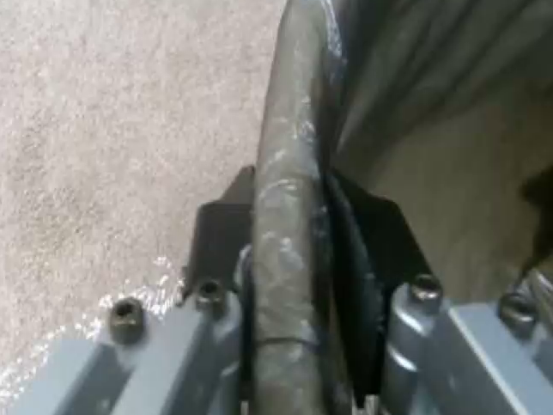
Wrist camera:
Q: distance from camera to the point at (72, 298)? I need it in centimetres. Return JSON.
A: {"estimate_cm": 30.2}
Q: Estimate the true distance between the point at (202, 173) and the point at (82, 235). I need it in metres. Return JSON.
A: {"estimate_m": 0.102}
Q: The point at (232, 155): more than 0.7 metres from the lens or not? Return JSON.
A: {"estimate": false}
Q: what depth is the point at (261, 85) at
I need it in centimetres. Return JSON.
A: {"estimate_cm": 38.8}
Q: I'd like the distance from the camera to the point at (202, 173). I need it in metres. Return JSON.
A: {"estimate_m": 0.347}
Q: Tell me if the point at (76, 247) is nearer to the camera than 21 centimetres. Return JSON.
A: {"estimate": false}
